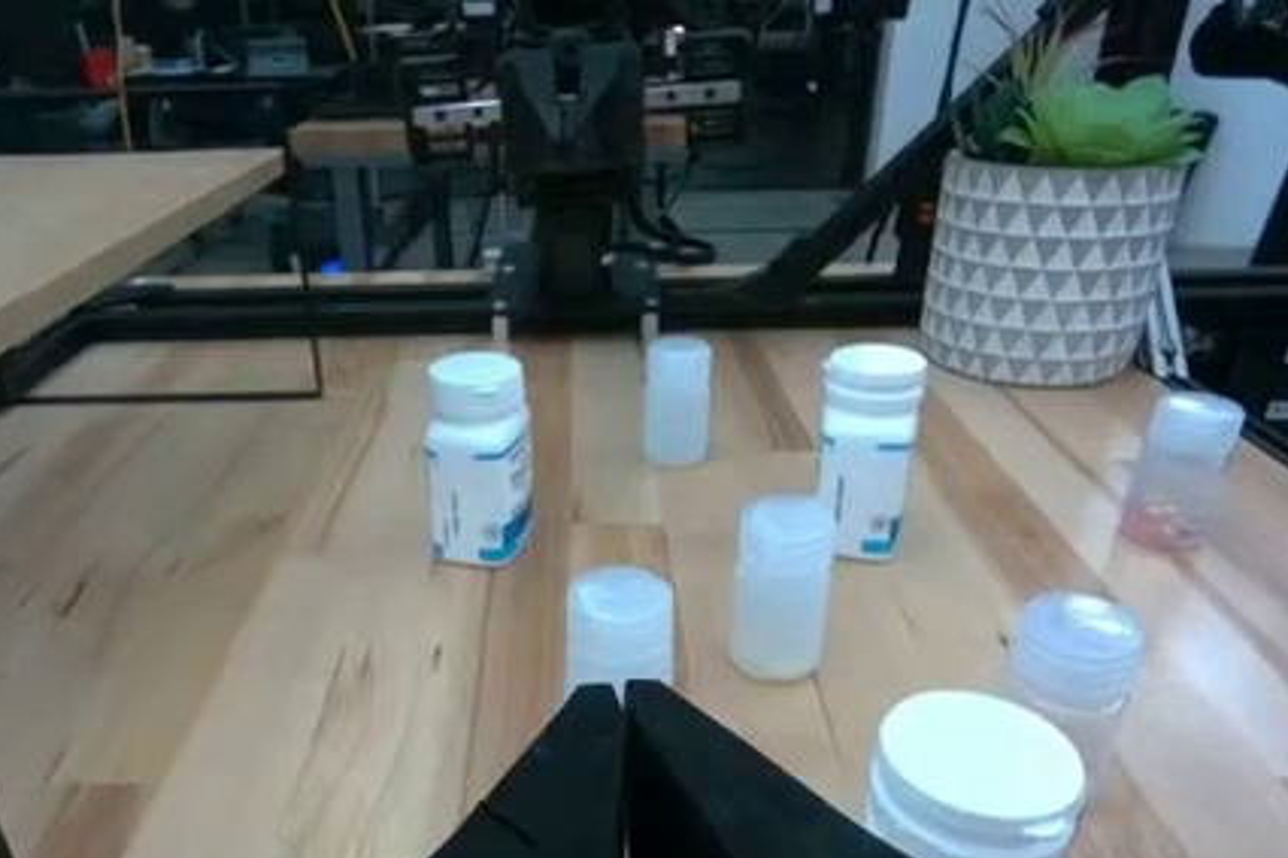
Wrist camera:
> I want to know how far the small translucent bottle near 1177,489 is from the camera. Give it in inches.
16.3 in
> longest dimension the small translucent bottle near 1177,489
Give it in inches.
2.7 in
